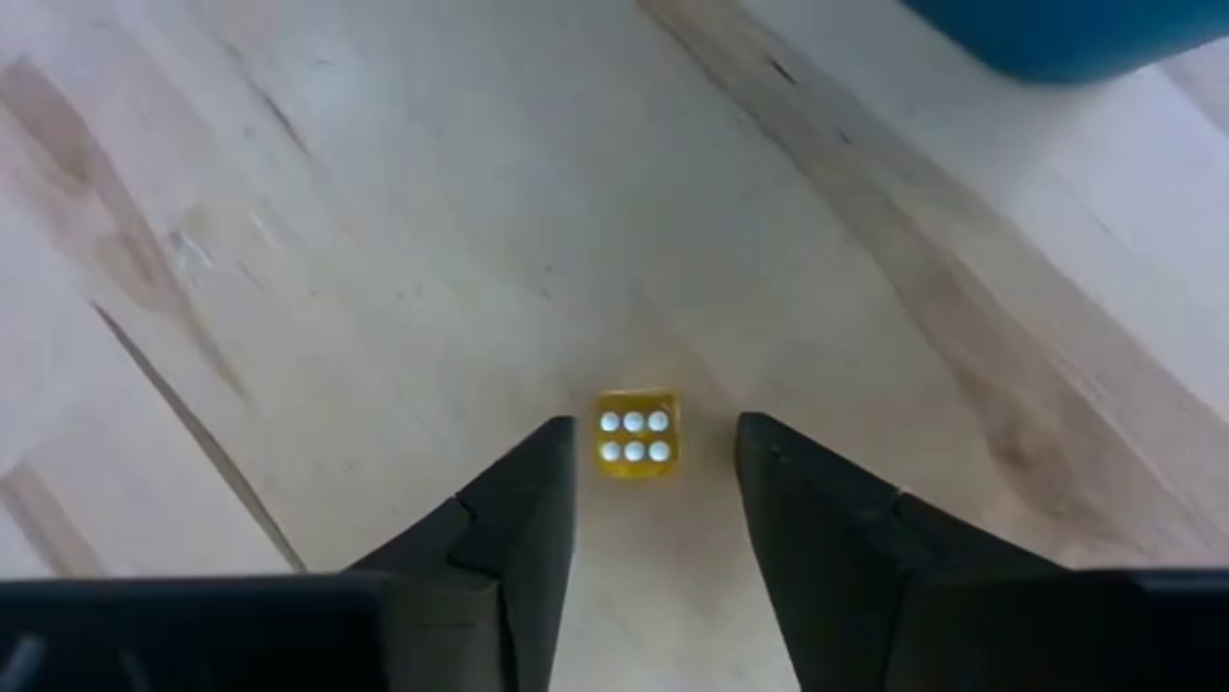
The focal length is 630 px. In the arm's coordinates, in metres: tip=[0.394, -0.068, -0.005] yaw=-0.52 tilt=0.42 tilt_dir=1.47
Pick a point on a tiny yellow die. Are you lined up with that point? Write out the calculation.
Tiny yellow die: pixel (638, 435)
Where the gripper would land: (672, 448)
Error right in the image ≈ -0.006 m
Error up in the image ≈ 0.002 m
Image right, in the arm's axes = (cos(yaw), sin(yaw)) = (cos(-0.52), sin(-0.52)) = (0.868, -0.497)
Image up, in the arm's axes = (-sin(yaw), cos(yaw)) = (0.497, 0.868)
Move = error right × image right + error up × image up = -0.006 × (0.868, -0.497) + 0.002 × (0.497, 0.868) = (-0.004, 0.005) m
Goal = tip + move = (0.394, -0.068) + (-0.004, 0.005) = (0.390, -0.063) m
Length of the move = √((-0.004)² + 0.005²) = 0.006 m
Lined up (within 0.02 m)? 0.006 < 0.02, so yes
